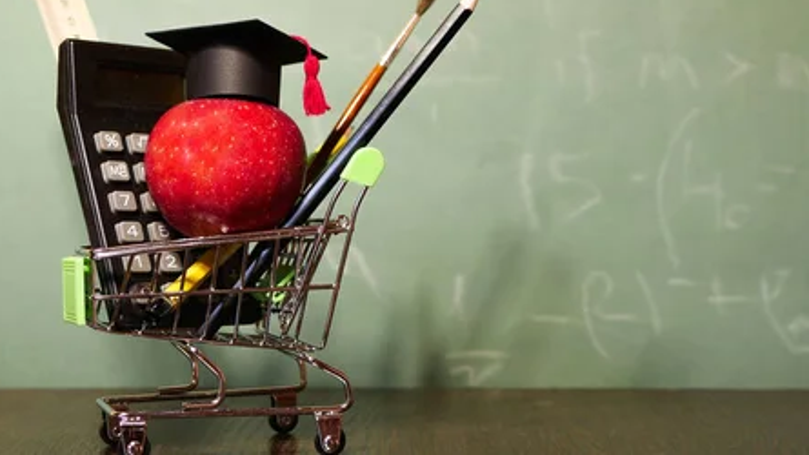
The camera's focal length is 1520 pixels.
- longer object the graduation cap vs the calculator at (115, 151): The calculator.
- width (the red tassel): 0.008 m.
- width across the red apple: 0.066 m.
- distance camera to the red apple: 0.629 m.
